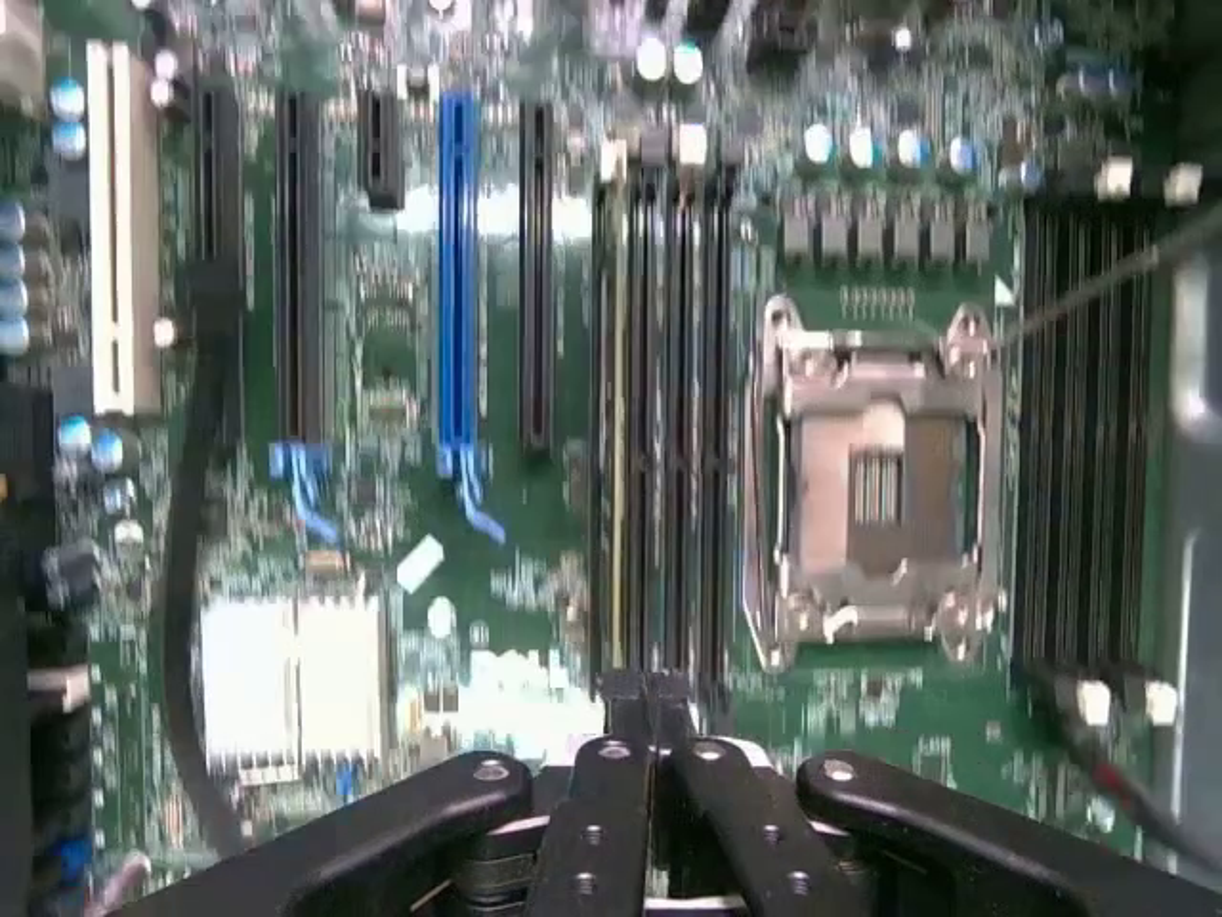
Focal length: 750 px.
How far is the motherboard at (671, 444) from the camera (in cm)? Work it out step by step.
Actual span ≈ 30.3 cm
Endpoints: (58, 444), (1159, 444)
Span in pixels = 1159 - 58 = 1101 px
Depth = focal length · actual span / span in pixels = 750 · 30.3 / 1101 = 20.6 cm
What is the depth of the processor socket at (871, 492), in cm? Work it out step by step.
Actual span ≈ 8.7 cm
Endpoints: (867, 641), (876, 332)
Span in pixels = √((876 - 867)² + (641 - 332)²) = 309 px
Depth = focal length · actual span / span in pixels = 750 · 8.7 / 309 = 21.1 cm
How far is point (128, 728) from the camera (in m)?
0.198
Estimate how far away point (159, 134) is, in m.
0.189
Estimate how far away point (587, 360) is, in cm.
20.4
